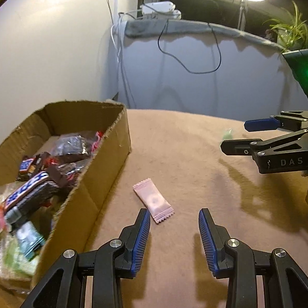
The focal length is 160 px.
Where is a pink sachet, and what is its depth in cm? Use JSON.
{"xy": [153, 200], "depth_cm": 15.8}
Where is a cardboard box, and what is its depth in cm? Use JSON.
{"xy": [111, 165], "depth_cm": 15.1}
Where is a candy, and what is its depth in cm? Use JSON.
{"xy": [227, 133], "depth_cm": 22.6}
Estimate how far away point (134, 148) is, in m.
0.209
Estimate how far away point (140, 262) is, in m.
0.076
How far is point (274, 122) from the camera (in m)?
0.186
